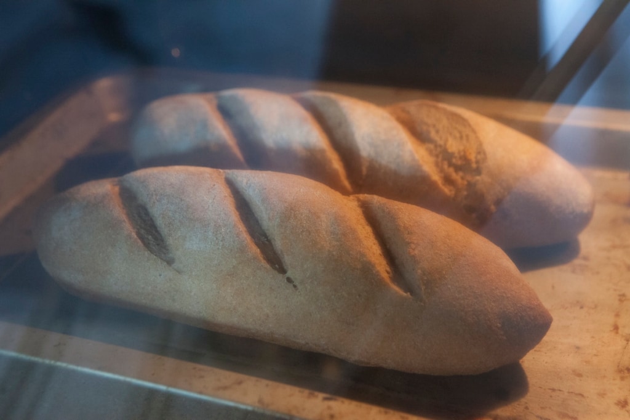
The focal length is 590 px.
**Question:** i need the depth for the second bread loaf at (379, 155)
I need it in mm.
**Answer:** 349mm

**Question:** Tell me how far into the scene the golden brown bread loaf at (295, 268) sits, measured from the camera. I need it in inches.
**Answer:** 10.9in

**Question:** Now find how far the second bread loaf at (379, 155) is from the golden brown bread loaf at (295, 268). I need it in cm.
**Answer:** 10.5cm

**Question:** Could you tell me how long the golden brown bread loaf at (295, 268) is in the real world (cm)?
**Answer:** 24.9cm

